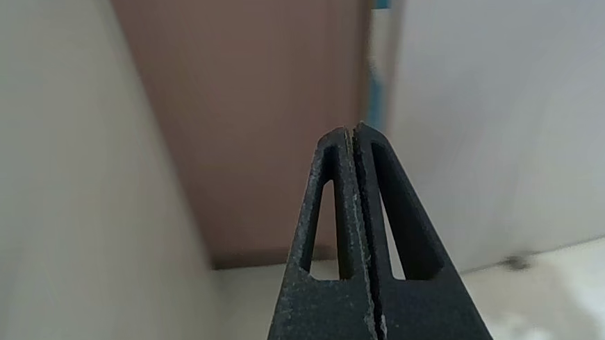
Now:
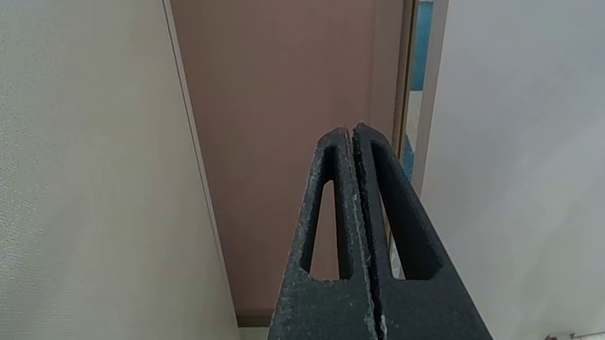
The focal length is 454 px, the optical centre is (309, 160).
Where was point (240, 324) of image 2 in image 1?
[215, 267]
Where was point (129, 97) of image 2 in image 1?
[53, 82]
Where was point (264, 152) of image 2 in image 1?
[221, 101]
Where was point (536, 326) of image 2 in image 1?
[499, 248]
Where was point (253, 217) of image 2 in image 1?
[216, 167]
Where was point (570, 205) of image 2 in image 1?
[534, 139]
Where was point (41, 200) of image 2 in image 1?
out of view
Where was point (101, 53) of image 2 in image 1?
[7, 43]
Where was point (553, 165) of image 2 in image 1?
[519, 102]
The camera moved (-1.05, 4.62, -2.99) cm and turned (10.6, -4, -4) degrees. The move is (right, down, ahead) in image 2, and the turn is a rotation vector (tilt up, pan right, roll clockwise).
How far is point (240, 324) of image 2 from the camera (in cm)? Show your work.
Same point in image 1: (215, 267)
Lens distortion: small
With the camera's turn undone = (215, 267) rotated by (-10.6, 4, 4) degrees = (232, 352)
Disparity in y = 352 − 324 = 28 px
Pixels from centre = 352 − 160 = 192 px
Depth = (focal length × move down − pixels from centre × move ahead) / disparity = (454 × 4.62 − 192 × (-2.99)) / 28 = (2097.48 − (-574.08)) / 28 = 2671.56 / 28 = 95.4 cm
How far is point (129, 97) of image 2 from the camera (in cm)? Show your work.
Same point in image 1: (53, 82)
Lens distortion: small
With the camera's turn undone = (53, 82) rotated by (-10.6, 4, 4) degrees = (100, 152)
Disparity in y = 152 − 97 = 55 px
Pixels from centre = 152 − 160 = -8 px
Depth = (focal length × move down − pixels from centre × move ahead) / disparity = (454 × 4.62 − (-8) × (-2.99)) / 55 = (2097.48 − 23.92) / 55 = 2073.56 / 55 = 37.7 cm
